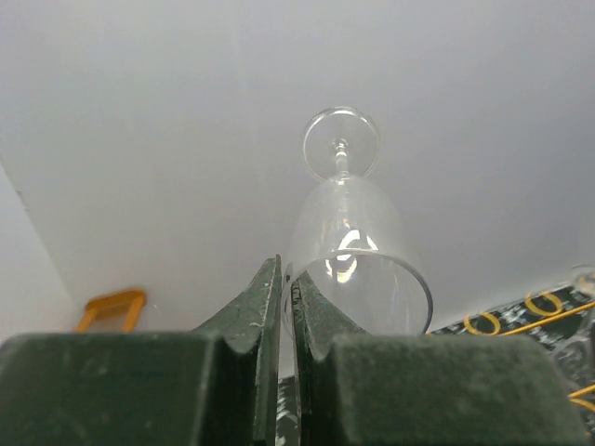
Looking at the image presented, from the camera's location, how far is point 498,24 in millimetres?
647

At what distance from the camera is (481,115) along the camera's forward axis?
0.71 m

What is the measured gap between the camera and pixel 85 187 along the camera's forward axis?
58.7 cm

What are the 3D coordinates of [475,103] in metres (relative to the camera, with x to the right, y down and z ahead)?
(0.356, -0.235, 0.696)

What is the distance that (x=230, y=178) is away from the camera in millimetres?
644

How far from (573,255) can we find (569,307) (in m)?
0.14

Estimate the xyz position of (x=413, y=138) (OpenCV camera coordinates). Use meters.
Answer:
(0.234, -0.166, 0.695)

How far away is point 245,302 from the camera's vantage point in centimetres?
10.1

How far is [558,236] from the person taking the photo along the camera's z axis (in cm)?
87.0

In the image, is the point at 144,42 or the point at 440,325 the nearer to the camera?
the point at 144,42

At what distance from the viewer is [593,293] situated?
2.859ft

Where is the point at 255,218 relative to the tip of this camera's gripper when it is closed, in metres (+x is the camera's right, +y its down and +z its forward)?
(-0.064, -0.031, 0.532)

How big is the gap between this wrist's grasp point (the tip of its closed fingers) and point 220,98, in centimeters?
50.9

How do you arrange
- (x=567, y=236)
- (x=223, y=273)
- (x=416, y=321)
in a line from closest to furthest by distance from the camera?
(x=416, y=321) → (x=223, y=273) → (x=567, y=236)

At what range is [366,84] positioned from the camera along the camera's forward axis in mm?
637

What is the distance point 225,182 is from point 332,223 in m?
0.52

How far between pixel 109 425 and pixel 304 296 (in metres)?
0.08

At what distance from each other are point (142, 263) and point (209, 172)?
0.21 metres

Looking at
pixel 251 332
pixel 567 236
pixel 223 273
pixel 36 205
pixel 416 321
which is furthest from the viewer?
pixel 567 236

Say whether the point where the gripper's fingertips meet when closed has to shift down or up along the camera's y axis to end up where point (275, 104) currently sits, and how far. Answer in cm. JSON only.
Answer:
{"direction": "up", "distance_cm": 22.4}

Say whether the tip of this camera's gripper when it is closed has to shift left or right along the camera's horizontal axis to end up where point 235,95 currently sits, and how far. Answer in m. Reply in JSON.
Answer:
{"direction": "left", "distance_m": 0.088}

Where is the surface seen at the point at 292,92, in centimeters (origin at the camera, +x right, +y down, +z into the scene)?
(0.3, -22.5, 61.5)

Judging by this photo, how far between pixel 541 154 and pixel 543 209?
13.6 cm

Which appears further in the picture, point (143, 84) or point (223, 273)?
point (223, 273)

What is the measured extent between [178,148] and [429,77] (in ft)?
1.52

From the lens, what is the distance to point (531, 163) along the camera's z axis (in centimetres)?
77.5
